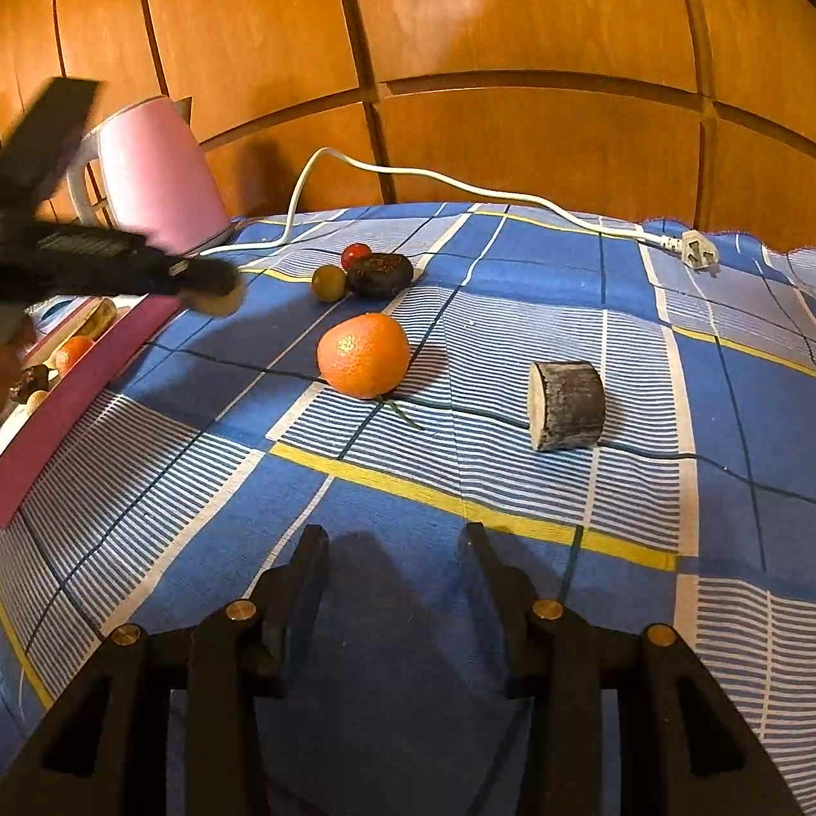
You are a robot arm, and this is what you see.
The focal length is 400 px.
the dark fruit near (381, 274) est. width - 4 centimeters
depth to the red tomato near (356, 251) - 27 centimeters
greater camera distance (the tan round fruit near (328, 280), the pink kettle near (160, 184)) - the pink kettle
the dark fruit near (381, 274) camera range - 24 centimeters
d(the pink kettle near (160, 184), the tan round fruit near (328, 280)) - 32 centimeters
